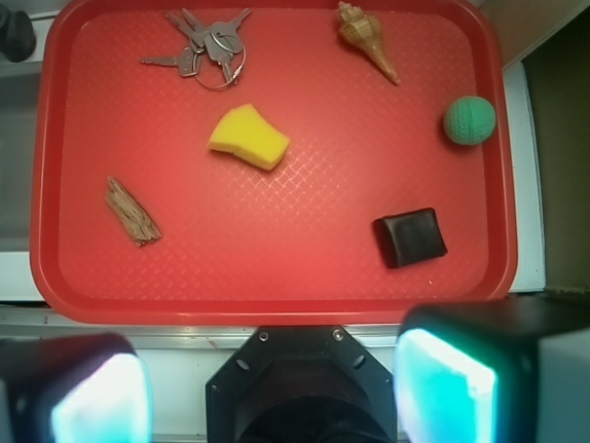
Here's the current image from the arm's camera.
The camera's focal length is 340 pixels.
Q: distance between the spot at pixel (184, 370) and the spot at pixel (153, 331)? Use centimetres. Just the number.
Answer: 4
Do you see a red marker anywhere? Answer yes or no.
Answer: no
